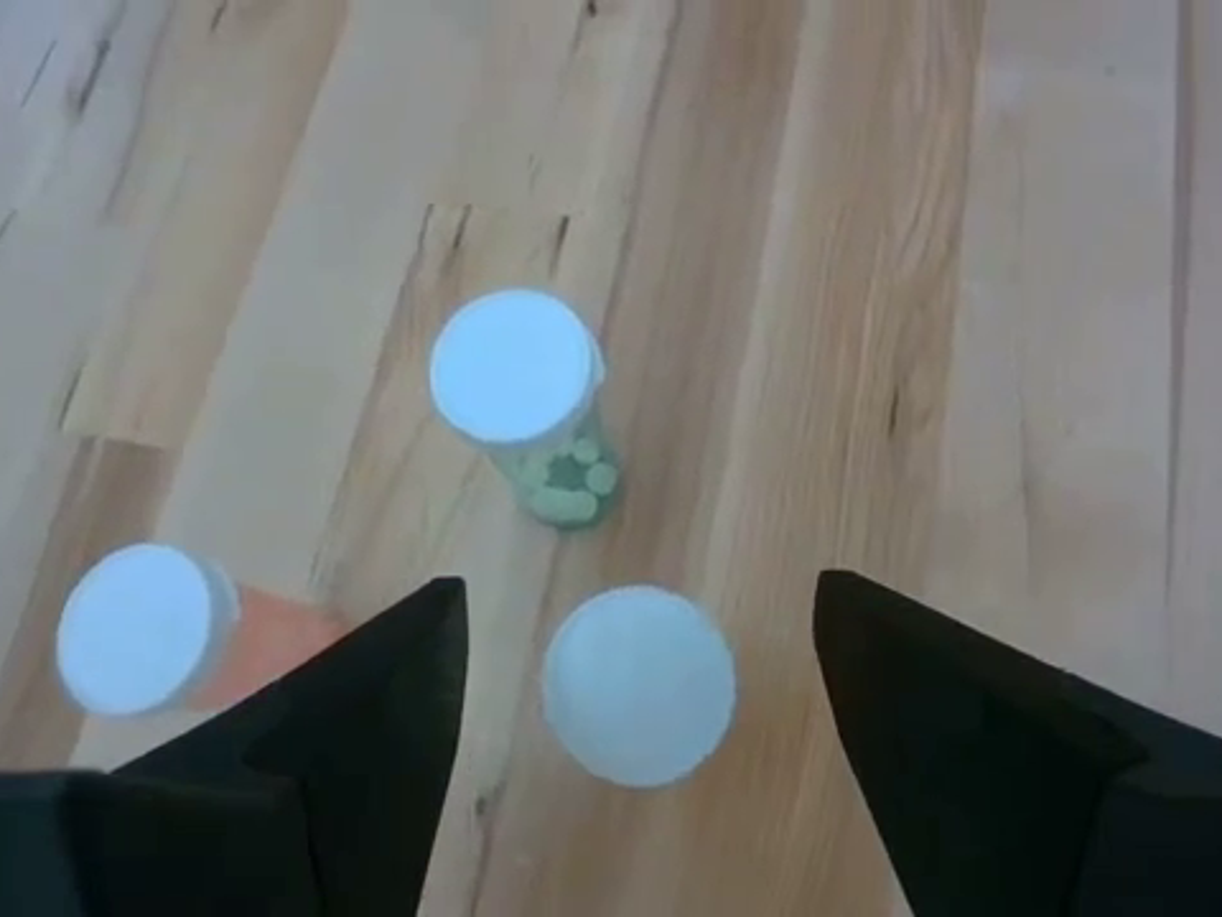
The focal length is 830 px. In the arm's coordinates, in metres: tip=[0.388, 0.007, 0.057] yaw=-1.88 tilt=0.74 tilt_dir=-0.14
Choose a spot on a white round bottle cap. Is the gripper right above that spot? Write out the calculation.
White round bottle cap: at (640, 658)
Spot straight below the gripper: (638, 617)
Offset right in the picture ≈ 0.001 m
Offset up in the picture ≈ -0.006 m
Picture right, in the arm's axes = (cos(yaw), sin(yaw)) = (cos(-1.88), sin(-1.88)) = (-0.304, -0.953)
Picture up, in the arm's axes = (-sin(yaw), cos(yaw)) = (0.953, -0.304)
Move = offset right × picture right + offset up × picture up = 0.001 × (-0.304, -0.953) + (-0.006) × (0.953, -0.304) = (-0.006, 0.001) m
Goal = tip + move = (0.388, 0.007) + (-0.006, 0.001) = (0.382, 0.008) m
Distance to move = √((-0.006)² + 0.001²) = 0.006 m
Lined up (within 0.02 m)? 0.006 < 0.02, so yes
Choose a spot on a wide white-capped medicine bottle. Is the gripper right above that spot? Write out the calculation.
Wide white-capped medicine bottle: at (515, 365)
Spot straight below the gripper: (638, 617)
Offset right in the picture ≈ -0.017 m
Offset up in the picture ≈ 0.039 m
Picture right, in the arm's axes = (cos(yaw), sin(yaw)) = (cos(-1.88), sin(-1.88)) = (-0.304, -0.953)
Picture up, in the arm's axes = (-sin(yaw), cos(yaw)) = (0.953, -0.304)
Move = offset right × picture right + offset up × picture up = -0.017 × (-0.304, -0.953) + 0.039 × (0.953, -0.304) = (0.042, 0.004) m
Goal = tip + move = (0.388, 0.007) + (0.042, 0.004) = (0.430, 0.011) m
Distance to move = √(0.042² + 0.004²) = 0.042 m
Lined up (within 0.02 m)? 0.042 ≥ 0.02, so no
